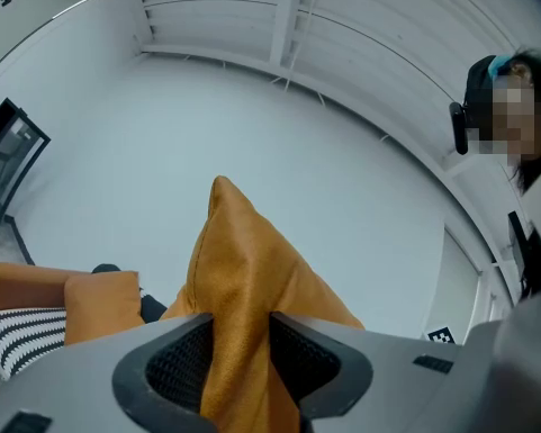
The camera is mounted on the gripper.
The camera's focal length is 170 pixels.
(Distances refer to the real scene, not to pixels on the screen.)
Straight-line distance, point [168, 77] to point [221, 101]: 33.3 inches.
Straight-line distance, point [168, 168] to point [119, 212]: 17.9 inches.
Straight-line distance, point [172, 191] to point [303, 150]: 38.3 inches.
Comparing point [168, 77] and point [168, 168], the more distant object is point [168, 77].
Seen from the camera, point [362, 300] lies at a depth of 38.2 inches.
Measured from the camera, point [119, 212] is 34.0 inches away.
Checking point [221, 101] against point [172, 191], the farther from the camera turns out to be point [221, 101].
